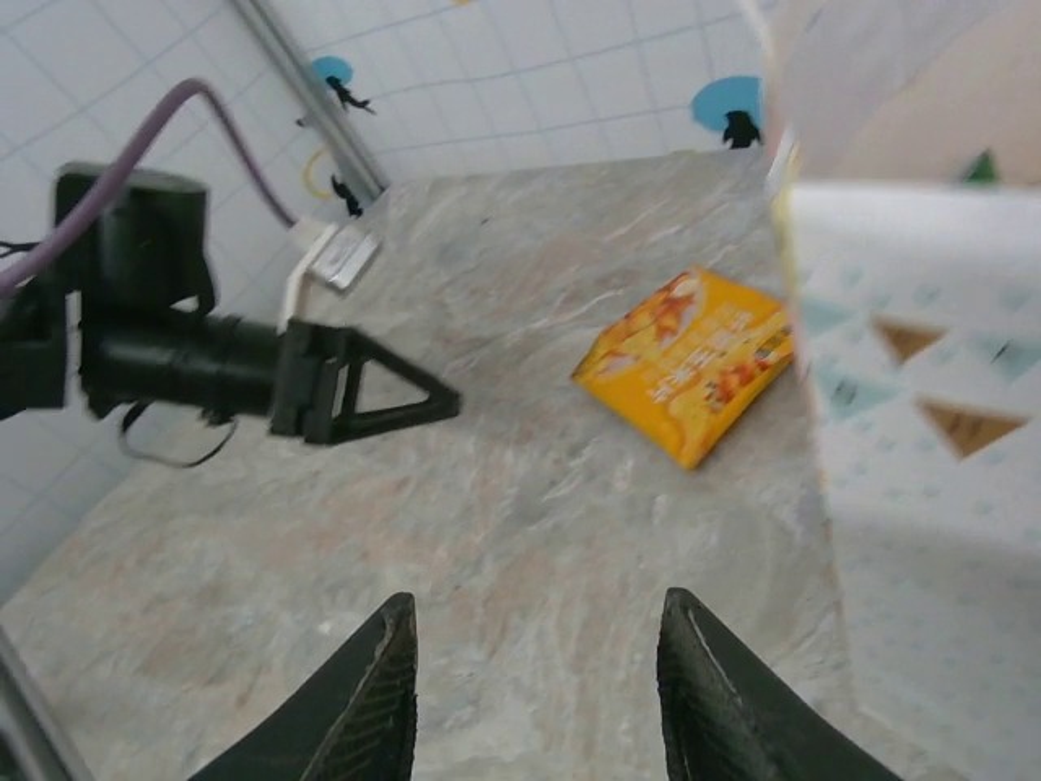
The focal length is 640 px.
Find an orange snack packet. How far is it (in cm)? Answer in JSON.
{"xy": [688, 358], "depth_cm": 43.0}
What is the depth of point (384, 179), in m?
0.968
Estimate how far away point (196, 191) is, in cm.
33.5
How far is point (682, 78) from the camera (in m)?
0.606
